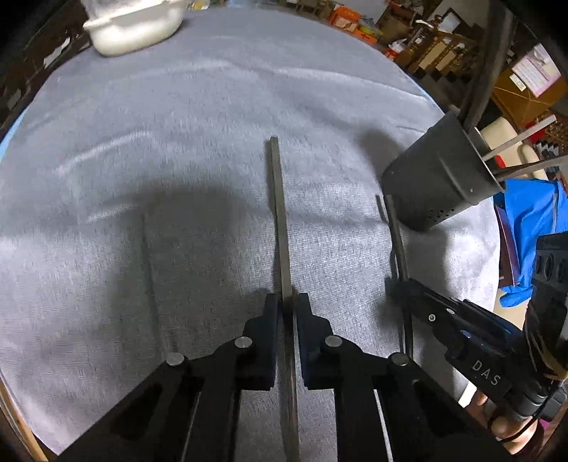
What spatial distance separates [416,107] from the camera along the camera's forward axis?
0.290 m

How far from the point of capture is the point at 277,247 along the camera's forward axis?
136 mm

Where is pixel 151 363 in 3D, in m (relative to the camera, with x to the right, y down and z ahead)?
(-0.075, 0.068, 0.094)

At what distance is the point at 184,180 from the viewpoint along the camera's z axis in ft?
0.433

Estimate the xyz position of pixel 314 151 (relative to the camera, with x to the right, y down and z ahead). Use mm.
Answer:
(26, -78, 171)

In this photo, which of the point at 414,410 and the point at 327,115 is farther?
the point at 327,115

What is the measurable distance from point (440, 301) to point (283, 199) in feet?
0.438

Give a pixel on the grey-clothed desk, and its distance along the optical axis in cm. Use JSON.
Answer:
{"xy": [178, 142], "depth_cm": 13.9}

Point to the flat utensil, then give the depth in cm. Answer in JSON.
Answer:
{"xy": [279, 213], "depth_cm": 14.2}

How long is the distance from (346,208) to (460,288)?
171mm

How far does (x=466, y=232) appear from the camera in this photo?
213mm

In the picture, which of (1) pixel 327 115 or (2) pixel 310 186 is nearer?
(2) pixel 310 186

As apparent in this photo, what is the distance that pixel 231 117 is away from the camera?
159 millimetres

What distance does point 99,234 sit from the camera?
0.342 feet

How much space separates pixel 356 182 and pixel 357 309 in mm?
103

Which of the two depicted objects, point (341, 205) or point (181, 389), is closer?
point (181, 389)

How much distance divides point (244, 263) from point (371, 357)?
8.6 centimetres

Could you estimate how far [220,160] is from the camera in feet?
0.472

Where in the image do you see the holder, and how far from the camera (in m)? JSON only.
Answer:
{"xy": [440, 178], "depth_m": 0.124}

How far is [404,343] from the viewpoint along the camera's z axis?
0.143 metres
